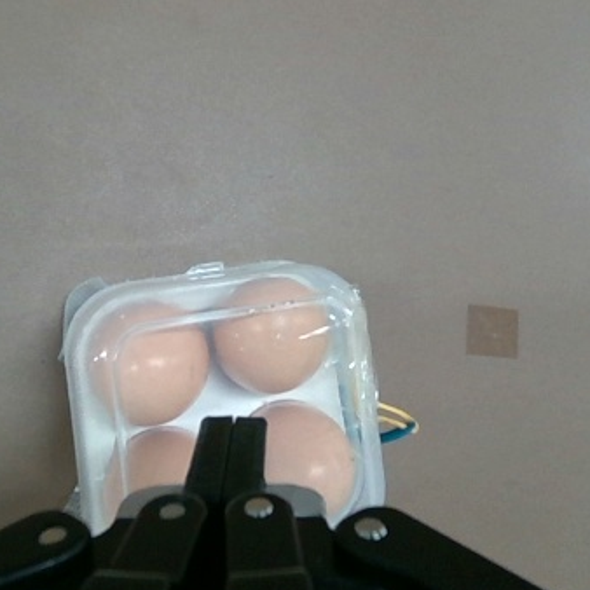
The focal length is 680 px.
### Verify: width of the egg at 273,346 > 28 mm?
yes

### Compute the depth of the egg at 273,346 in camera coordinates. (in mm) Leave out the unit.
223

